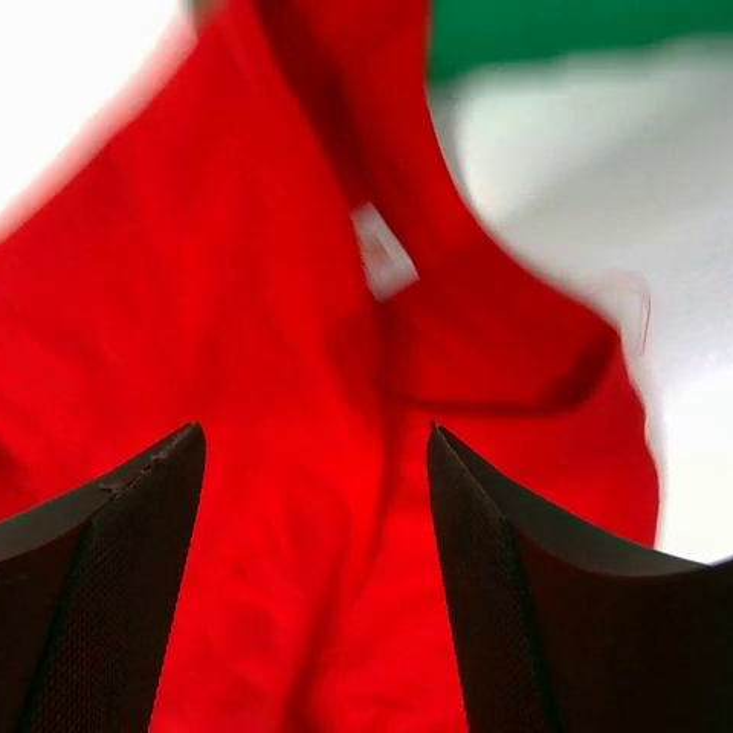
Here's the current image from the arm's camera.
- Tell me the x, y and z of the white label as seen from the camera, in inches, with x right, y down, z forward.
= (0.7, -1.3, 8.2)
